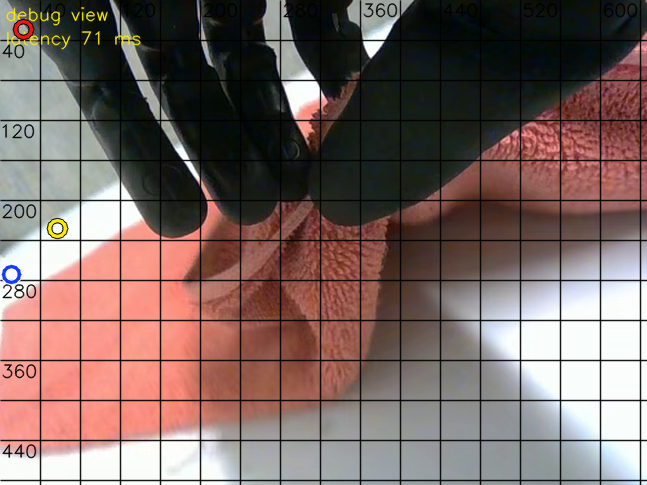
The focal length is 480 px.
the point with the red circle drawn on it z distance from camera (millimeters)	562
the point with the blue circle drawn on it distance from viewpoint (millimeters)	518
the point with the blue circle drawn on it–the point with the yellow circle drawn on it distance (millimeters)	97
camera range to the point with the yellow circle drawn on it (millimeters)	598
